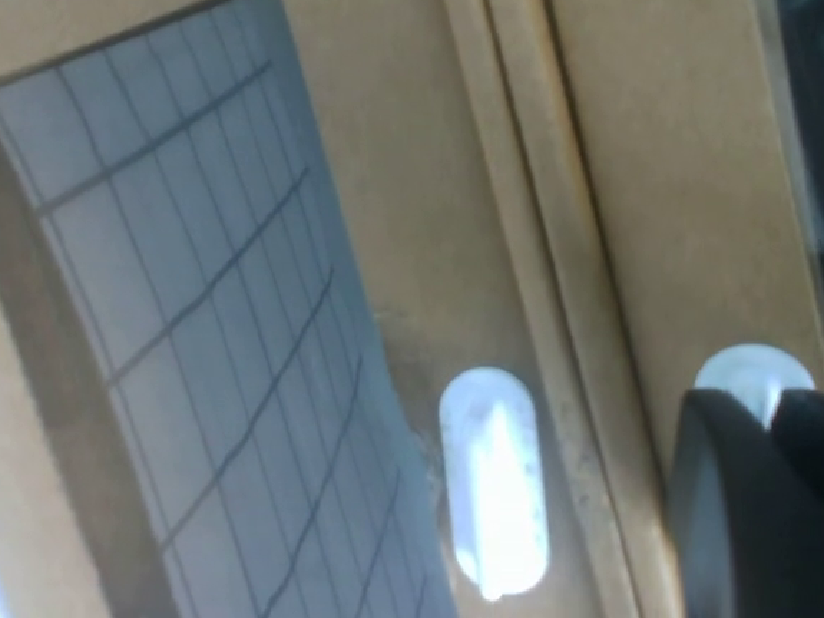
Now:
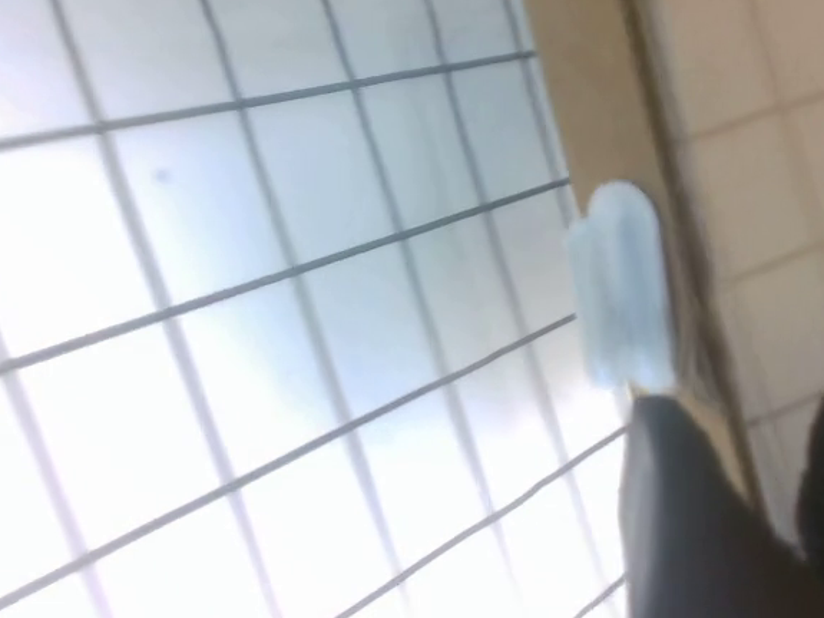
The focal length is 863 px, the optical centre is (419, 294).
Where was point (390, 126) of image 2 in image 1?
out of view
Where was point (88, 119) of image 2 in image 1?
out of view
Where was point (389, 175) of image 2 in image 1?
out of view
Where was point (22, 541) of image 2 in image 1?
out of view
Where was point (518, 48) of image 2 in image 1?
out of view
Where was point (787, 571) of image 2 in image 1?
on the gripper
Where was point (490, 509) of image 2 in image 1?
out of view
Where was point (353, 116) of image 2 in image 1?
out of view
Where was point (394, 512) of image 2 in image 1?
out of view
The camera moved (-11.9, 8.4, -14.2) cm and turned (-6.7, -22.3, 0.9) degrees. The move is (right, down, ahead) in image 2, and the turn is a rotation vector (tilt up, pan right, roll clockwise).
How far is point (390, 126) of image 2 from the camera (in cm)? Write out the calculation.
Match in image 1: out of view, so can't triangulate
Estimated depth: about 28.2 cm
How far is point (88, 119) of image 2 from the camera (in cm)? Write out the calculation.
Match in image 1: out of view, so can't triangulate
Estimated depth: about 22.2 cm
